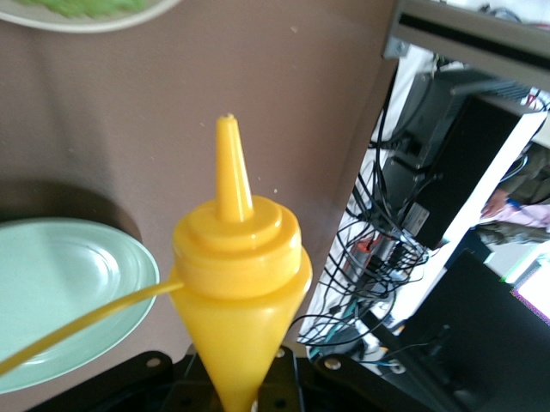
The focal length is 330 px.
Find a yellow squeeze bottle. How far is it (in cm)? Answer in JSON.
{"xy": [243, 265], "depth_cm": 9.3}
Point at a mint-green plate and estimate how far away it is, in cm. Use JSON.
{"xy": [64, 266], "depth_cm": 28.2}
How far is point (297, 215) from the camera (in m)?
0.465
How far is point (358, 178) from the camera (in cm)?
49.9
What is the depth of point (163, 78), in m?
0.248
